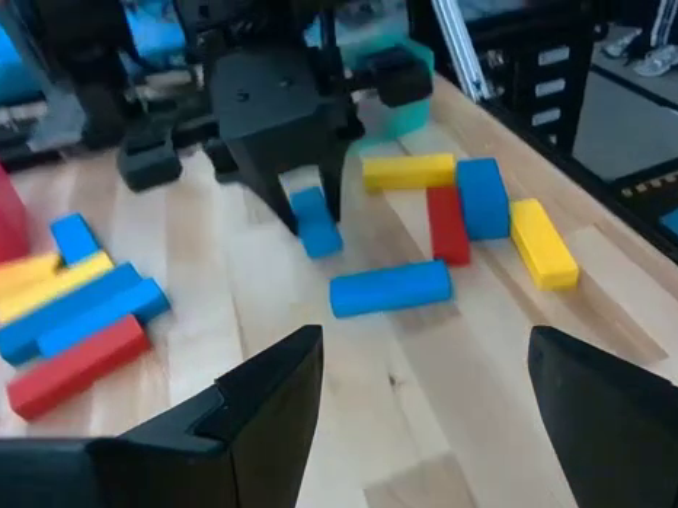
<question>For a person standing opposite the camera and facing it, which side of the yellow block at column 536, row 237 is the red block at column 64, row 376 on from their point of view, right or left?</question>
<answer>Right</answer>
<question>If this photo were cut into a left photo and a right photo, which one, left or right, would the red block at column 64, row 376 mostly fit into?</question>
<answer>Left</answer>
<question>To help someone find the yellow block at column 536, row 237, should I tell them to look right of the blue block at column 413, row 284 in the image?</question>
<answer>Yes</answer>
